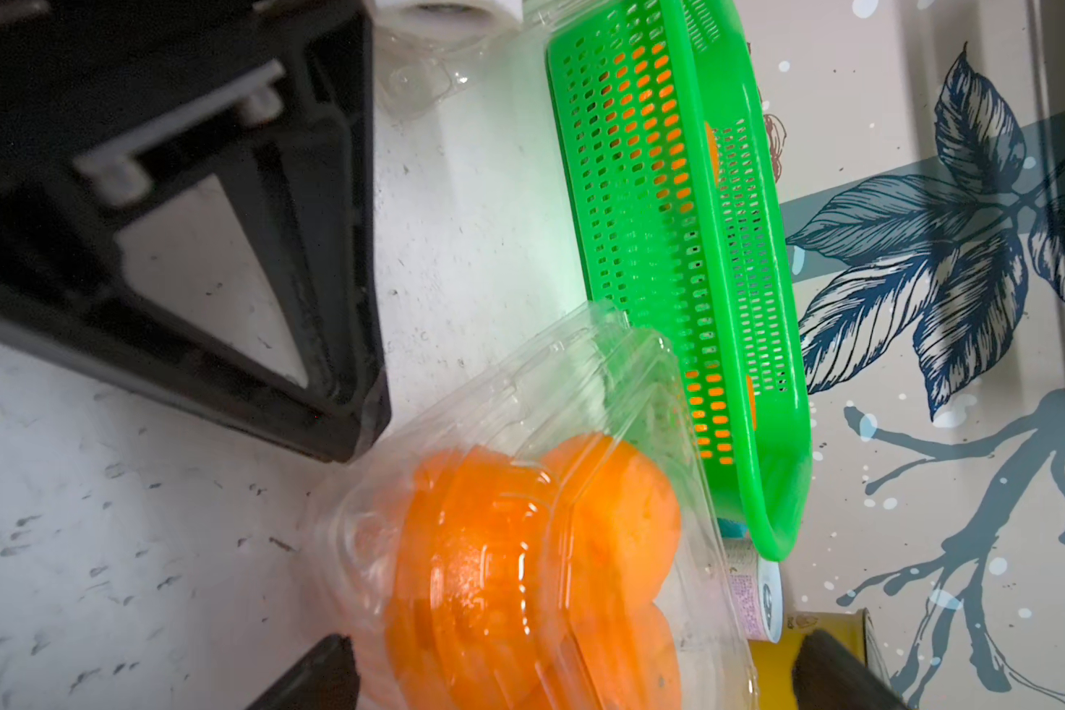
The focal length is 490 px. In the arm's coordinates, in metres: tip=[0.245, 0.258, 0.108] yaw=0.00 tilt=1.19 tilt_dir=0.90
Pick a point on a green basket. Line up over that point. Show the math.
Green basket: pixel (651, 75)
Going straight down, the gripper lands at: (302, 623)
Error right in the image ≈ 0.096 m
Error up in the image ≈ 0.253 m
Image right, in the arm's axes = (cos(yaw), sin(yaw)) = (cos(0.00), sin(0.00)) = (1.000, 0.000)
Image up, in the arm's axes = (-sin(yaw), cos(yaw)) = (0.000, 1.000)
Move = error right × image right + error up × image up = 0.096 × (1.000, 0.000) + 0.253 × (0.000, 1.000) = (0.096, 0.253) m
Goal = tip + move = (0.245, 0.258) + (0.096, 0.253) = (0.341, 0.511) m
Length of the move = √(0.096² + 0.253²) = 0.271 m
Lined up before the move (within 0.02 m)? 0.271 ≥ 0.02, so no
